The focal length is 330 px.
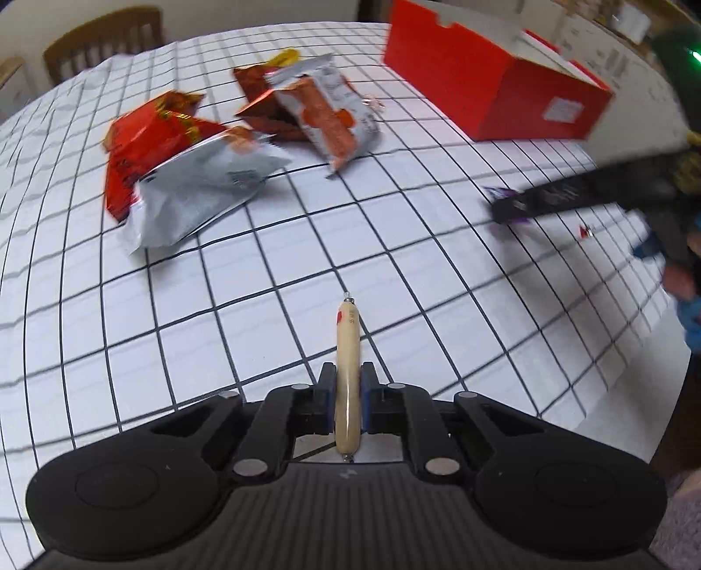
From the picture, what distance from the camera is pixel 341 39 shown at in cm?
39.6

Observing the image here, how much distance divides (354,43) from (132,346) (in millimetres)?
489

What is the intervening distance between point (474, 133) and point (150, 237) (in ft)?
0.97

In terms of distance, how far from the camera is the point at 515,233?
233 millimetres

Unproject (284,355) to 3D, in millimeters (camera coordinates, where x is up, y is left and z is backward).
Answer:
(-32, 33, -166)

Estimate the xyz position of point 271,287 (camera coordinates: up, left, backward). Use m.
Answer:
(0.003, 0.043, -0.184)

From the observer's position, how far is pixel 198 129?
18.6 cm

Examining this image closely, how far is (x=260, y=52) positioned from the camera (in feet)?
1.13

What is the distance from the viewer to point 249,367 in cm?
16.1

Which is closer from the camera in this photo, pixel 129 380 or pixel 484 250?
pixel 129 380

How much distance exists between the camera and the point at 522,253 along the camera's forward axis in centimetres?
22.4

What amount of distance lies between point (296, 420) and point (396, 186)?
19.5 centimetres

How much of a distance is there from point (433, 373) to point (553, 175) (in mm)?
273

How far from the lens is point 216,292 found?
7.00 inches

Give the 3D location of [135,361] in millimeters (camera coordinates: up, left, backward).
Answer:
(-38, 117, -151)

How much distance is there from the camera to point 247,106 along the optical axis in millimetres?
206

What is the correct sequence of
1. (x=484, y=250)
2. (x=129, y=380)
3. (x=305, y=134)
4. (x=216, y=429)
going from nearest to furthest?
1. (x=216, y=429)
2. (x=129, y=380)
3. (x=484, y=250)
4. (x=305, y=134)

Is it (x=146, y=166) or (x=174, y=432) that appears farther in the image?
(x=146, y=166)

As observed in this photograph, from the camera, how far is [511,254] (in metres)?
0.22

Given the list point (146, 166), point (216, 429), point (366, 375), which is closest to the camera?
point (216, 429)

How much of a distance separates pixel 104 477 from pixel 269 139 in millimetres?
258

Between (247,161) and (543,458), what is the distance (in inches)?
7.70

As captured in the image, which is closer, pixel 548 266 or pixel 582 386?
pixel 582 386
